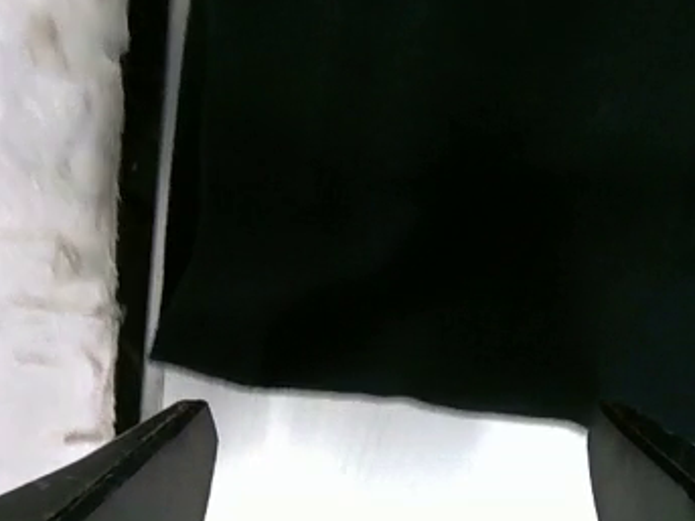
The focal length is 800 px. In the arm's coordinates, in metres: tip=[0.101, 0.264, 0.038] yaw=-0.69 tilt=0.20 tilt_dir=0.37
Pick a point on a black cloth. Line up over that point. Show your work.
Black cloth: pixel (661, 120)
Where the gripper would land: (392, 388)
Error right in the picture ≈ 0.047 m
Error up in the picture ≈ 0.050 m
Picture right, in the arm's axes = (cos(yaw), sin(yaw)) = (cos(-0.69), sin(-0.69)) = (0.771, -0.637)
Picture up, in the arm's axes = (-sin(yaw), cos(yaw)) = (0.637, 0.771)
Move = error right × picture right + error up × picture up = 0.047 × (0.771, -0.637) + 0.050 × (0.637, 0.771) = (0.068, 0.009) m
Target = tip + move = (0.101, 0.264) + (0.068, 0.009) = (0.169, 0.273) m
Distance to move = √(0.068² + 0.009²) = 0.069 m
Lined up to begin with (within 0.02 m)? 0.069 ≥ 0.02, so no
